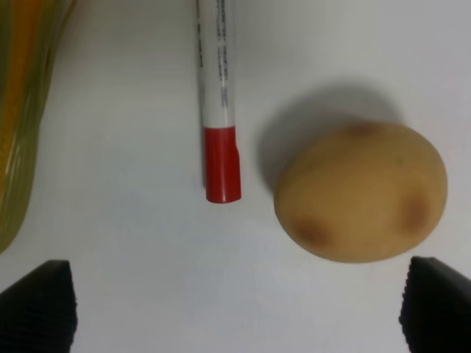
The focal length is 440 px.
(1) You're looking through the wrist camera. How would you move to aim straight at the marker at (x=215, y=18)?
Solution: I'd say 1.3 centimeters to the left and 6.5 centimeters up.
